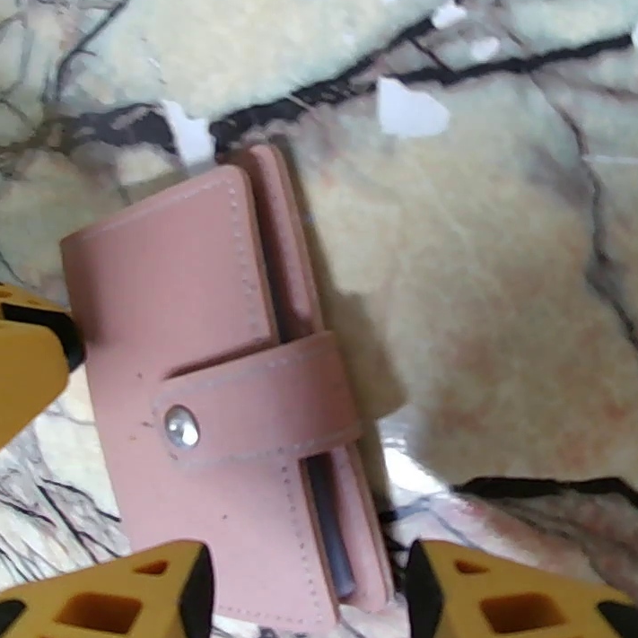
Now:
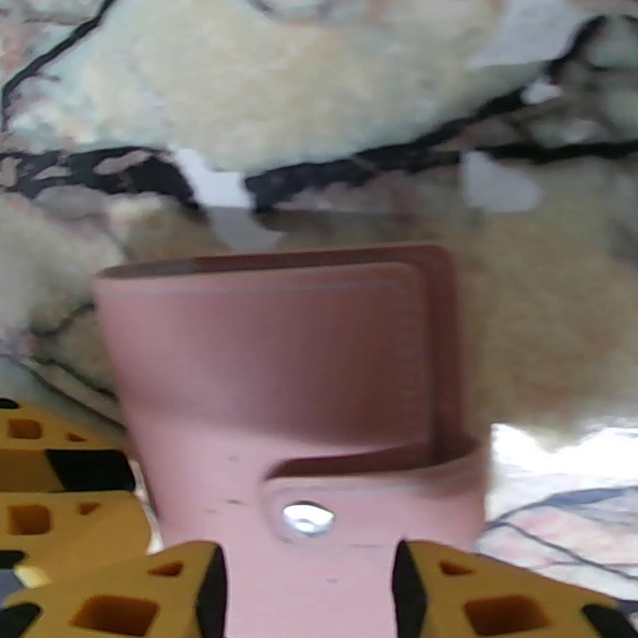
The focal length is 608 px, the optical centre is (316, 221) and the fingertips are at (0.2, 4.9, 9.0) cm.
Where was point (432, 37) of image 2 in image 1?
out of view
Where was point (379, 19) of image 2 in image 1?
out of view
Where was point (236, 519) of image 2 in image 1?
[147, 442]
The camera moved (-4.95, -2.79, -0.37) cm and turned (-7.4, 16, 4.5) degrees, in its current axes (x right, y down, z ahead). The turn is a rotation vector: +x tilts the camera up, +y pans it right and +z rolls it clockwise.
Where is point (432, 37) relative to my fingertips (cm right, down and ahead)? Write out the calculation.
Same point in image 1: out of view, so can't triangulate
Estimated depth ~ 10.9 cm
Right of the camera ~ 2.2 cm
Down from the camera ~ -3.5 cm
From the fingertips = (right, down, depth) - fingertips = (2.2, -3.5, 10.9) - (0.2, 4.9, 9.0) = (2.0, -8.4, 1.9) cm
Between the fingers? no
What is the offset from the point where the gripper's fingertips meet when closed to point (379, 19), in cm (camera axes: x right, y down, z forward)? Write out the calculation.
Same point in image 1: out of view, so can't triangulate
Estimated depth ~ 11.2 cm
Right of the camera ~ 1.2 cm
Down from the camera ~ -3.9 cm
From the fingertips = (right, down, depth) - fingertips = (1.2, -3.9, 11.2) - (0.2, 4.9, 9.0) = (1.0, -8.8, 2.2) cm
Between the fingers? no
